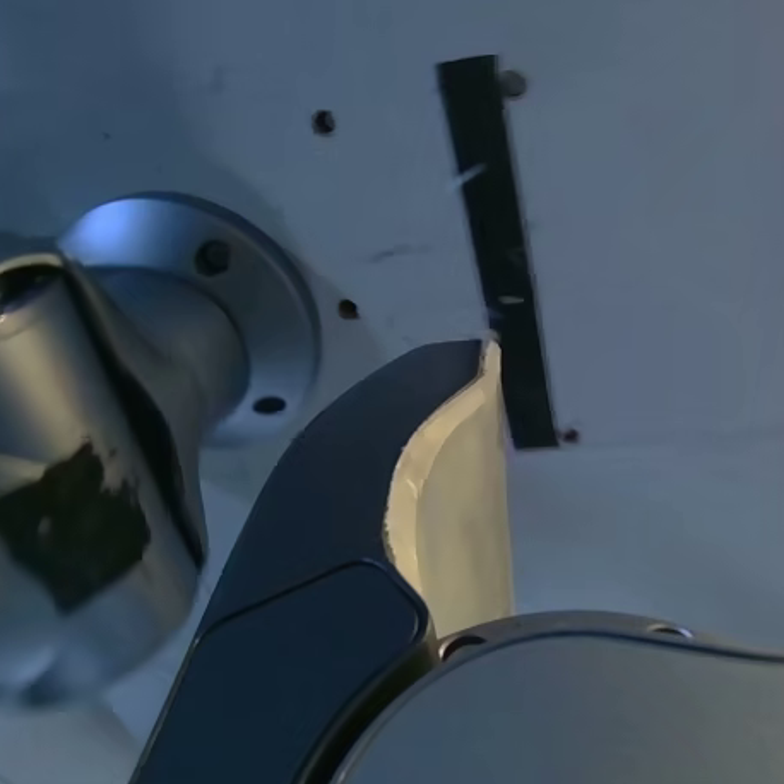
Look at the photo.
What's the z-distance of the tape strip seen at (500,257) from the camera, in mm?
243 mm.
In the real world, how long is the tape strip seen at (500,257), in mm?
150 mm.
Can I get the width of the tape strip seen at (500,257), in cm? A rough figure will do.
2 cm.
